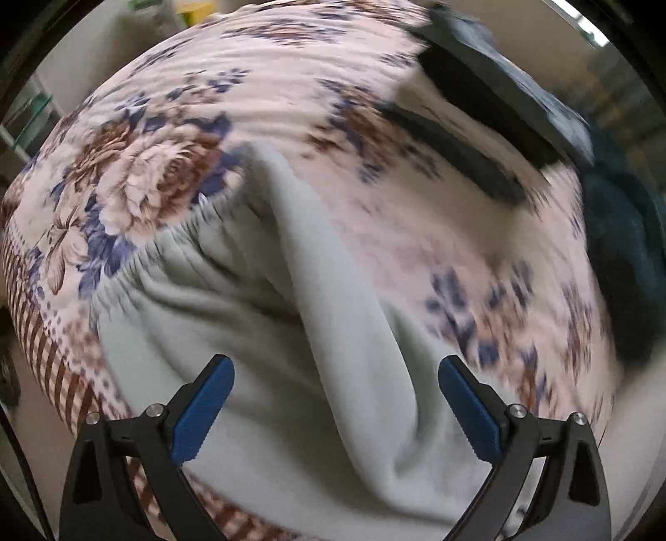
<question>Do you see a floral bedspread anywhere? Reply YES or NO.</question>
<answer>YES</answer>
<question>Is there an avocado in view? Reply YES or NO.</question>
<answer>NO</answer>
